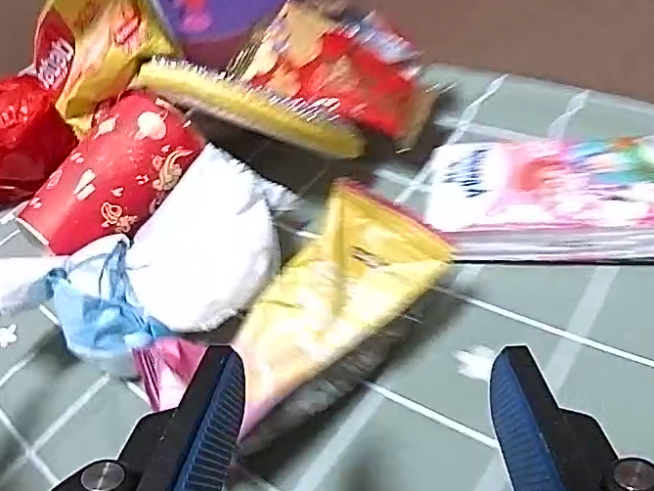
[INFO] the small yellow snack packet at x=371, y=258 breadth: 5 cm.
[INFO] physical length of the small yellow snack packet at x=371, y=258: 9 cm.
